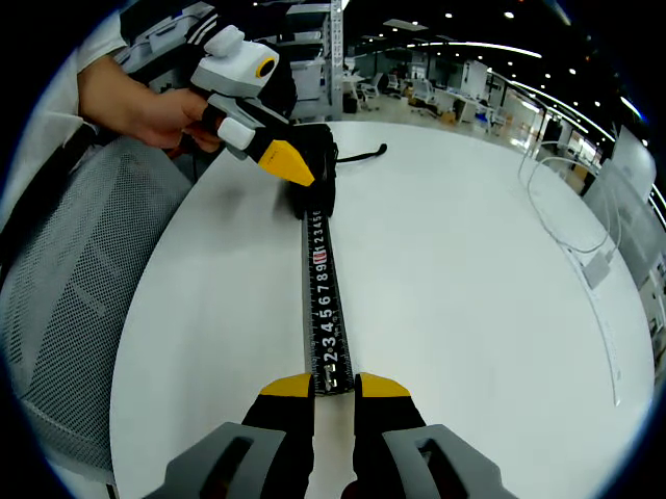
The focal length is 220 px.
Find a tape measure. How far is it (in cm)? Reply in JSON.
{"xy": [325, 322], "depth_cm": 13.2}
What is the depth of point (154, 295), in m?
0.158
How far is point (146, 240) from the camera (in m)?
0.213
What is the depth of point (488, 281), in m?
0.171
